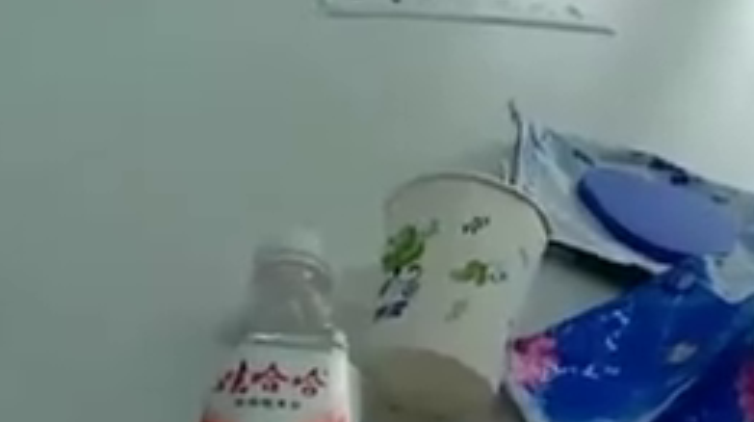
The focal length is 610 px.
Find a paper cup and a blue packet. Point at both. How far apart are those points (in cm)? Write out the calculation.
Paper cup: at (460, 255), depth ≈ 22.4 cm
Blue packet: at (660, 400), depth ≈ 22.8 cm
Gap in the image plane ≈ 9.9 cm
Depth gap = 22.8 - 22.4 = 0.4 cm
Total distance = √(gap in the image plane² + depth gap²) = √(9.9² + 0.4²) = 9.9 cm
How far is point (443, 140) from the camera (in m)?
0.377
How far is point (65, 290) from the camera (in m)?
0.243
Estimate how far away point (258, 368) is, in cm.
18.0
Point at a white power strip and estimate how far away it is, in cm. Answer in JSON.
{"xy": [339, 1], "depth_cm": 48.5}
